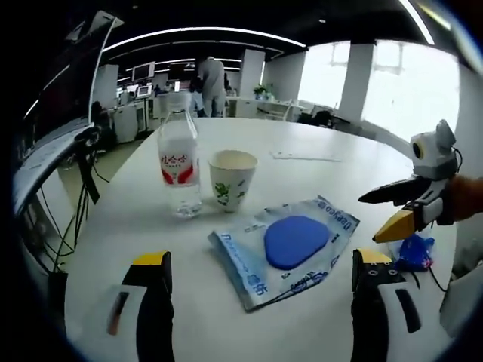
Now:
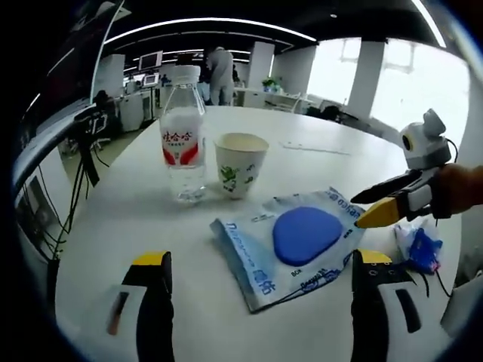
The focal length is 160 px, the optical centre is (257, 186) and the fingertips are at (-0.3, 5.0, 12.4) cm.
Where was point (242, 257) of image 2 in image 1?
[237, 264]
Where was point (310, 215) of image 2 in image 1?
[299, 223]
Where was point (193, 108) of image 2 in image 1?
[187, 132]
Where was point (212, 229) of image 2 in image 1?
[209, 240]
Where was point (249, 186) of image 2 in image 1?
[241, 199]
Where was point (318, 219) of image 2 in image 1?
[307, 227]
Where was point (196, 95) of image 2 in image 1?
[189, 120]
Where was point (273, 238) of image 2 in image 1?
[264, 246]
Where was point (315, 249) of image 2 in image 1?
[303, 254]
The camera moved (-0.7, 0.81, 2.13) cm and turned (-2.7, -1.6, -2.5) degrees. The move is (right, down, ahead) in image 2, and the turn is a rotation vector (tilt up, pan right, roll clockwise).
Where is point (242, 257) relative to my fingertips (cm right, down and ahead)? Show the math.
In image 1: (237, 264)
Lens distortion: small
Corrected for the turn = (237, 264) rotated by (2.7, 1.6, 2.5) degrees = (239, 254)
Disparity in x = 239 - 242 = -3 px, too small to triangulate
Estimated depth ≈ 14.4 cm
Right of the camera ≈ -1.4 cm
Down from the camera ≈ 6.9 cm
Offset = (right, down, depth) - fingertips = (-1.4, 6.9, 14.4) - (-0.3, 5.0, 12.4) = (-1.1, 1.9, 2.0) cm
Between the fingers? no
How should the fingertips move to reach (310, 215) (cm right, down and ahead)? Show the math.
In image 1: (299, 223)
Lens distortion: small
Corrected for the turn = (299, 223) rotated by (2.7, 1.6, 2.5) degrees = (302, 217)
Disparity in x = 302 - 310 = -8 px, too small to triangulate
Estimated depth ≈ 21.3 cm
Right of the camera ≈ 7.5 cm
Down from the camera ≈ 4.1 cm
Offset = (right, down, depth) - fingertips = (7.5, 4.1, 21.3) - (-0.3, 5.0, 12.4) = (7.8, -0.9, 8.9) cm
Between the fingers? no
